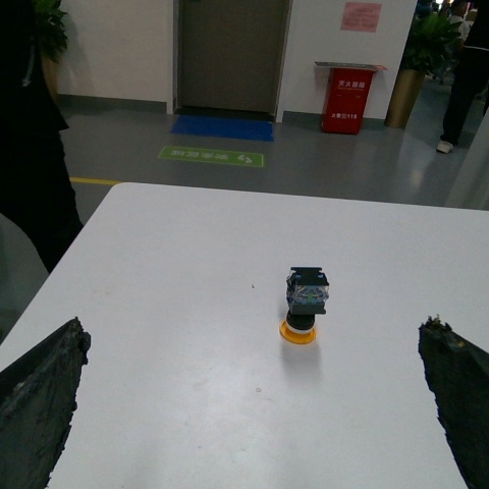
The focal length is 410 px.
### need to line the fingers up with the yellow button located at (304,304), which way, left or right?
right

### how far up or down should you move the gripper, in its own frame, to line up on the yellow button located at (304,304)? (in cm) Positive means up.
-17.0

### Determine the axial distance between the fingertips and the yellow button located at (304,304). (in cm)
23.4

